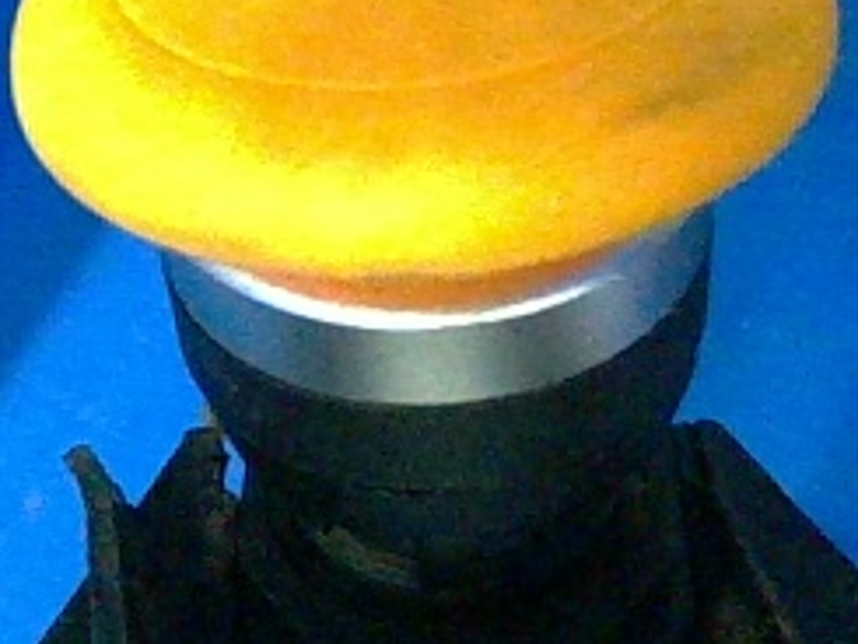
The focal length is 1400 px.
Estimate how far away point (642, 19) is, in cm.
6.5
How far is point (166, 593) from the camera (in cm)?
7.5
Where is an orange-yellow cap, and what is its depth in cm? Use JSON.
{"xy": [421, 40], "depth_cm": 6.5}
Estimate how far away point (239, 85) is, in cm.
6.4
